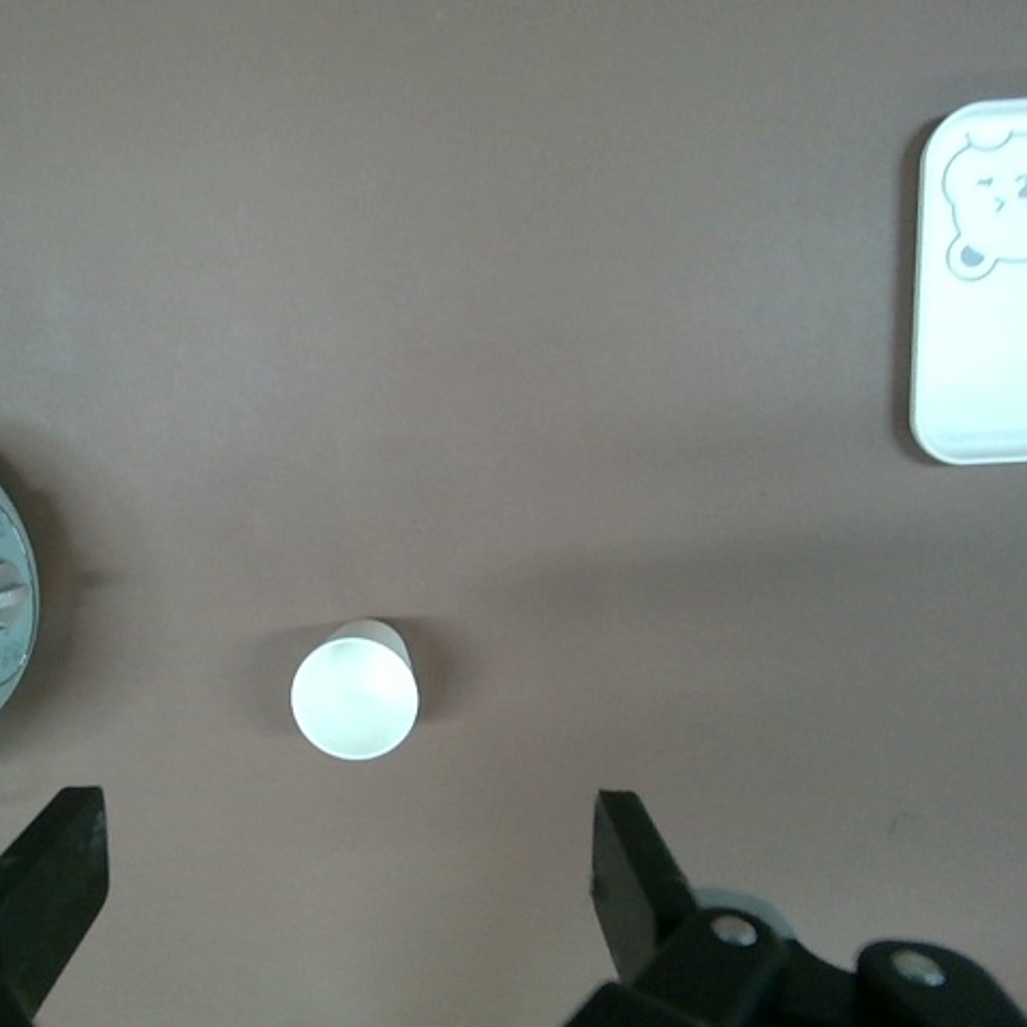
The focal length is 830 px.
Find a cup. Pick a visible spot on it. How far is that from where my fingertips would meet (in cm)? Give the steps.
Where the fingertips would meet: at (350, 836), depth ≈ 16.4 cm
Cup: at (354, 692), depth ≈ 49.9 cm
Forward = object depth − fingertip depth = 49.9 − 16.4 = 33.5 cm
Right of the fingertips ≈ -1.9 cm
Down from the fingertips ≈ 4.0 cm
Total distance = √(forward² + right² + down²) = √(33.5² + (-1.9)² + 4.0²) = 33.8 cm
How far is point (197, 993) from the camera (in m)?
0.630
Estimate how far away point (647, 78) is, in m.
0.520
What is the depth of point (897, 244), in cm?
52.7
